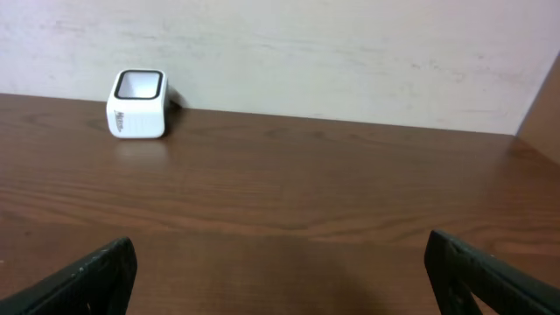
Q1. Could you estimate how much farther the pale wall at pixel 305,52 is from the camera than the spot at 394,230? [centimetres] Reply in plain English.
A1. It's 21.2 centimeters deeper.

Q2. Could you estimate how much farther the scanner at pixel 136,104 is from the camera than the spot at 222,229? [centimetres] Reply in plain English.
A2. It's 13.3 centimeters deeper.

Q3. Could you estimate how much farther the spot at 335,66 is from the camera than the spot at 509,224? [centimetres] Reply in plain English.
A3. It's 19.6 centimeters deeper.

